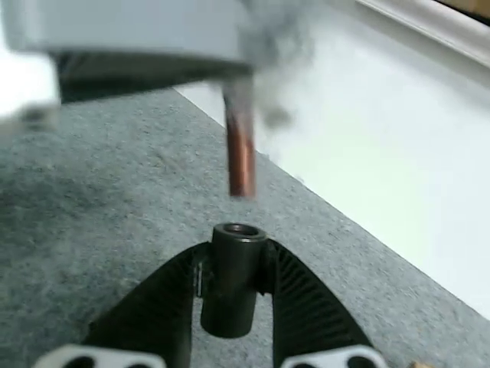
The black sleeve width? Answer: about 0.021 m
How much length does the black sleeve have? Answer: about 0.039 m
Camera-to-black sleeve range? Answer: about 0.115 m
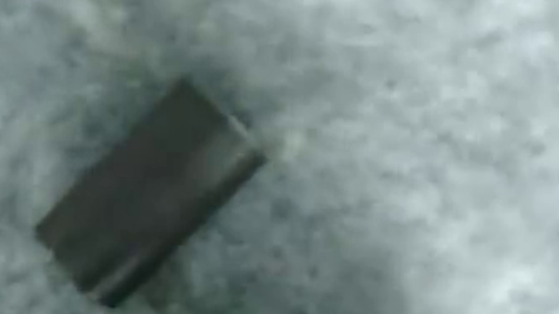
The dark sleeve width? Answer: about 0.016 m
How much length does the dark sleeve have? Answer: about 0.032 m
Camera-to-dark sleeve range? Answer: about 0.106 m
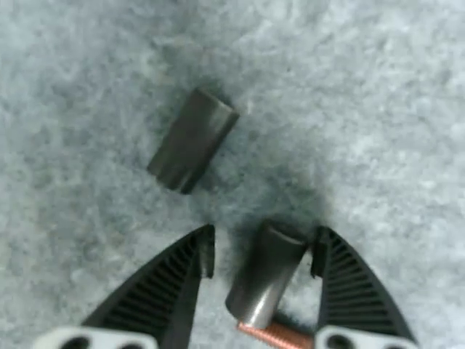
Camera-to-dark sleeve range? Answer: about 0.107 m
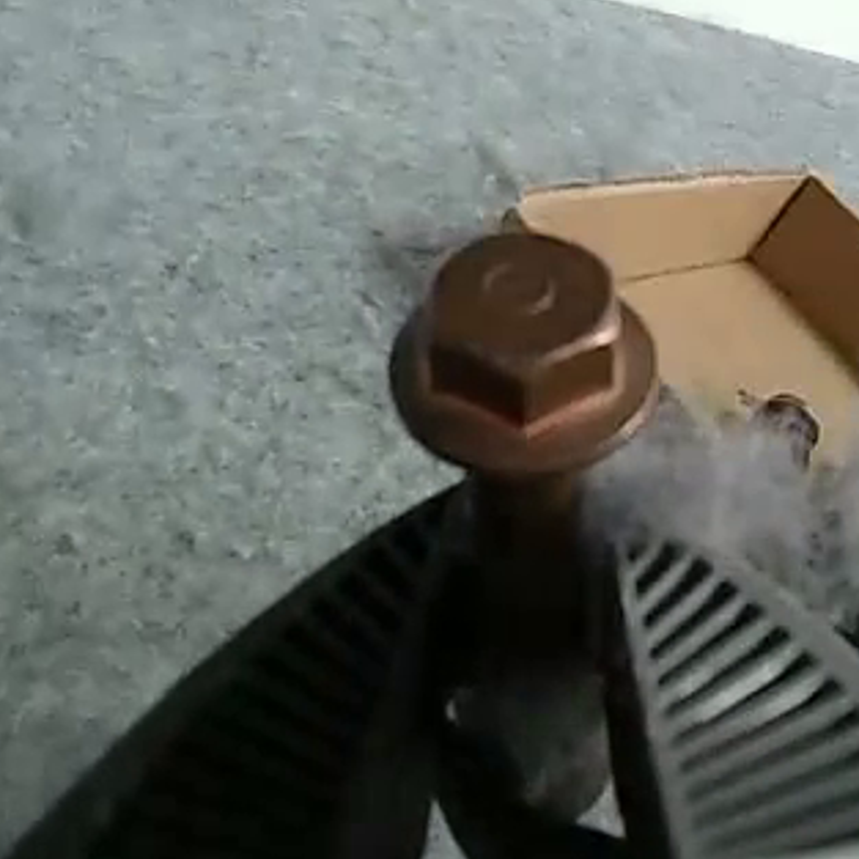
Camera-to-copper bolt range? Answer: about 0.098 m
